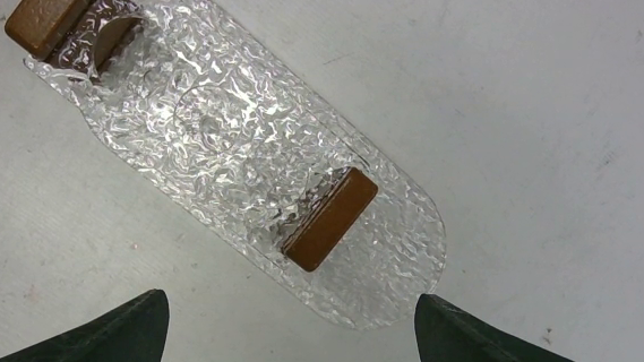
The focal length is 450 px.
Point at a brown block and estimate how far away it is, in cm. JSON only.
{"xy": [329, 221], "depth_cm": 23.2}
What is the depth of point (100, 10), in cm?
21.9
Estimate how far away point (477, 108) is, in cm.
31.6
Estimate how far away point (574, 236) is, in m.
0.338
